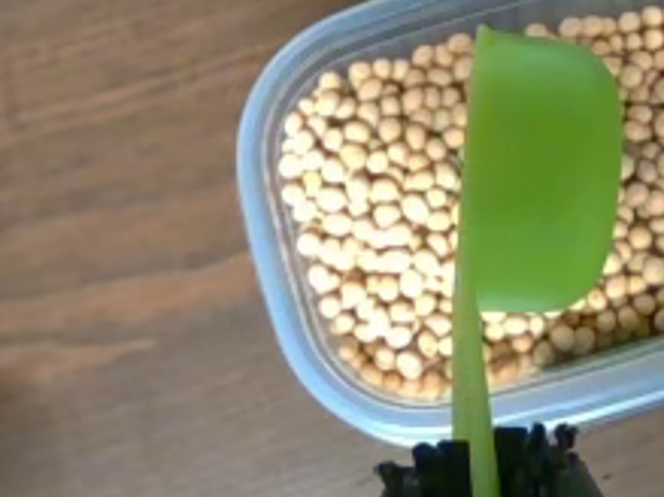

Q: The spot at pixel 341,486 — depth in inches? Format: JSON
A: {"result_in": 12.5}
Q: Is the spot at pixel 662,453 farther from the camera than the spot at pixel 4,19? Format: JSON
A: {"result": false}
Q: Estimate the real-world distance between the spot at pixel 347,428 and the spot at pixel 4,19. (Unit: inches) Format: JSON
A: {"result_in": 7.3}
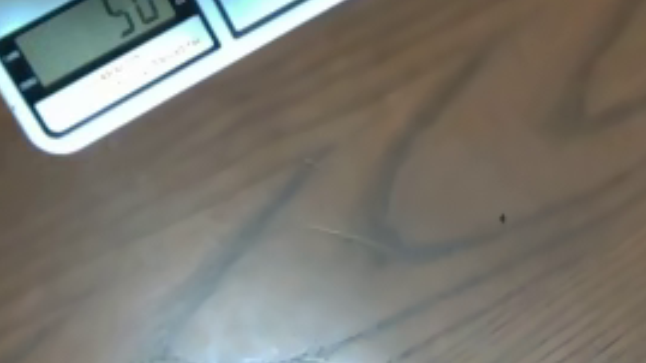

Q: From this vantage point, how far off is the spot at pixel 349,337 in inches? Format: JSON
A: {"result_in": 12.3}
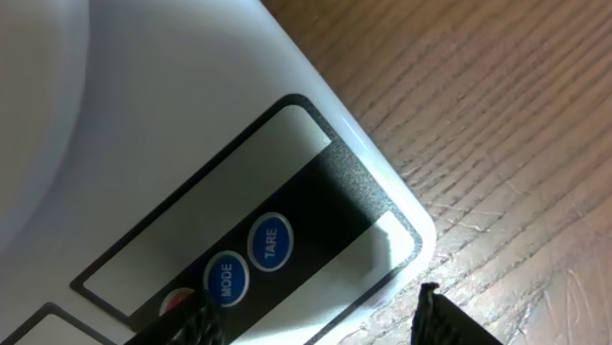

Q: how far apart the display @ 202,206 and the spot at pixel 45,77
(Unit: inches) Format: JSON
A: {"result_in": 1.5}
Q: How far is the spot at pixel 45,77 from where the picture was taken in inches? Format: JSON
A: {"result_in": 2.8}
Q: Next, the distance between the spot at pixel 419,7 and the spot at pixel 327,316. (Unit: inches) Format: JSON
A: {"result_in": 3.5}
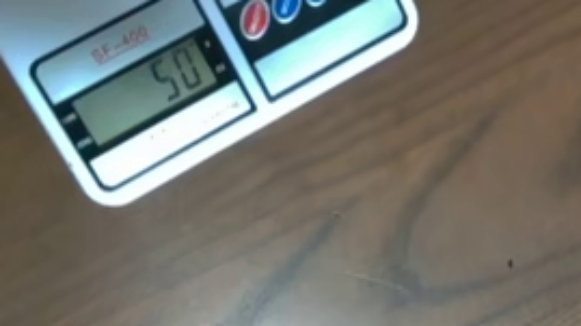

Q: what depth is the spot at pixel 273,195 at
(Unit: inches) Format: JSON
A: {"result_in": 11.7}
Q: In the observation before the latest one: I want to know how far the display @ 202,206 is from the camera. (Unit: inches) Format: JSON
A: {"result_in": 3.6}
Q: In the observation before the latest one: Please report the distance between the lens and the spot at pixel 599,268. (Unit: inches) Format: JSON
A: {"result_in": 5.2}
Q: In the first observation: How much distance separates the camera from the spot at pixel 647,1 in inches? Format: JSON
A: {"result_in": 10.7}
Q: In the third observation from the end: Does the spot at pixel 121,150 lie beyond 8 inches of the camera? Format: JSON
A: {"result": true}
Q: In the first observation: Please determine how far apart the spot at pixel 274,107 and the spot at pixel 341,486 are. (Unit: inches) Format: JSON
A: {"result_in": 5.0}
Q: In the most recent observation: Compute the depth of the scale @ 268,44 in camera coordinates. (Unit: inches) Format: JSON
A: {"result_in": 11.0}
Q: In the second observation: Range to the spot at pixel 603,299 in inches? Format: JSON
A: {"result_in": 13.3}
